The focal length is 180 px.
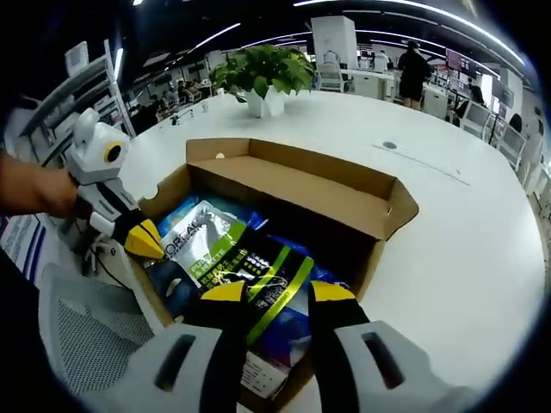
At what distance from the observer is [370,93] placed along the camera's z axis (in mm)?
2260

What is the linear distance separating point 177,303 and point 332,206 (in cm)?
17.6

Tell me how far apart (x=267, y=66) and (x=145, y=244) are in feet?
1.944

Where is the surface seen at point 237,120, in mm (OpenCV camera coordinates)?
(-161, -345, 682)

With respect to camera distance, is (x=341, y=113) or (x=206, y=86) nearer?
(x=341, y=113)

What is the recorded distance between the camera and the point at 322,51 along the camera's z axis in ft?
12.234

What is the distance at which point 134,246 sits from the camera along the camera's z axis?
5.77 inches

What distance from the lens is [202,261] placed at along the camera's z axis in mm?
160

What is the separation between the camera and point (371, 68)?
3.538 meters

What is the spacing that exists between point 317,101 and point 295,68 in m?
0.322

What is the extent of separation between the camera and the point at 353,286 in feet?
0.428

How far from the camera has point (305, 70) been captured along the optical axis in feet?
1.695

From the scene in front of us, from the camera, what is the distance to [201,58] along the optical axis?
450.7 centimetres

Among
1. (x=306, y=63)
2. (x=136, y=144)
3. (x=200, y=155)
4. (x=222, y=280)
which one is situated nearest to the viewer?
(x=222, y=280)

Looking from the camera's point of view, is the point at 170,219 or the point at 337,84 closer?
the point at 170,219

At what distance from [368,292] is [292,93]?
1092 mm

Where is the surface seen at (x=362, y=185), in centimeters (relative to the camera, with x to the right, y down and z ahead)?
(13.5, -2.8, 26.2)

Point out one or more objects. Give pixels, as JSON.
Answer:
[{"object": "desk", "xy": [448, 249]}]
